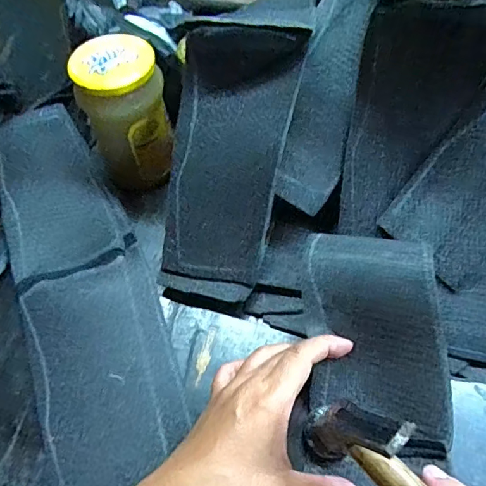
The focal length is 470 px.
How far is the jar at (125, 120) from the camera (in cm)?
43.8
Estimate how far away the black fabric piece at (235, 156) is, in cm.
37.3
